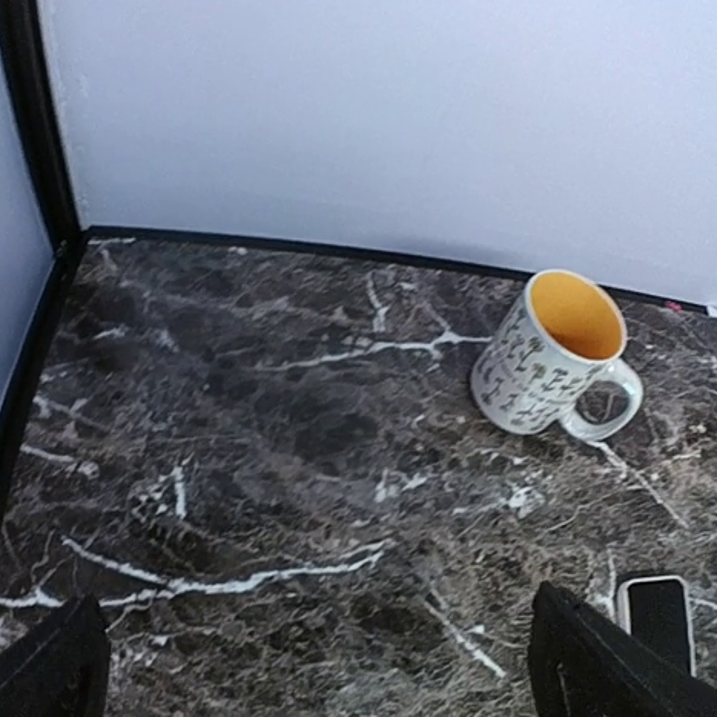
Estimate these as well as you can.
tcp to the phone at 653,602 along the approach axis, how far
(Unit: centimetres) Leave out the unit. 16.2
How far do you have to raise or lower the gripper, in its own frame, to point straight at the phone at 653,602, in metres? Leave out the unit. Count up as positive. -0.240
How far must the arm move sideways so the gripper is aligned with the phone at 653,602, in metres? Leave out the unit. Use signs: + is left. -0.282
